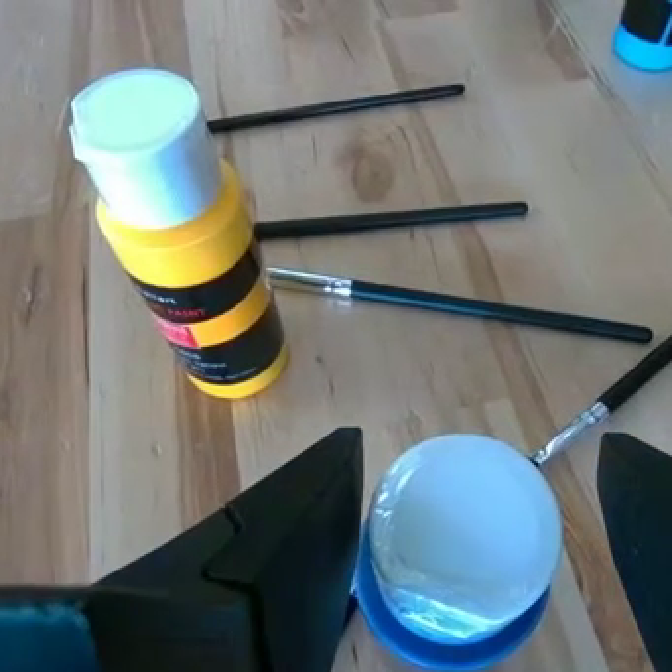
[request] Width across the small yellow bottle, please.
[reply] 32 millimetres
[request] Set the gripper width for the white cap at (142, 146): how wide is it?
[reply] 24 millimetres
[request] Tell me the distance from the viewpoint to the small yellow bottle.
[reply] 136 millimetres
